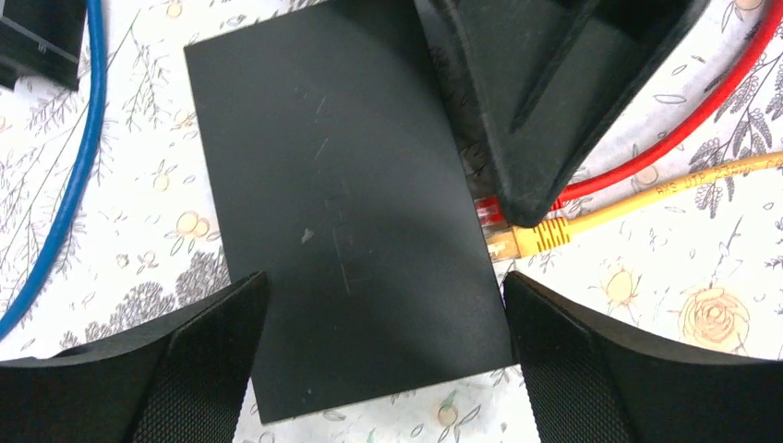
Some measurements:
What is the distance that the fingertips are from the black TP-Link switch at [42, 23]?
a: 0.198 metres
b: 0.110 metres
a
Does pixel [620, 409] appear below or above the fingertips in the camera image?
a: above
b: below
b
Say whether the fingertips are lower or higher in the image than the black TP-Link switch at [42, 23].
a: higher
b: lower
b
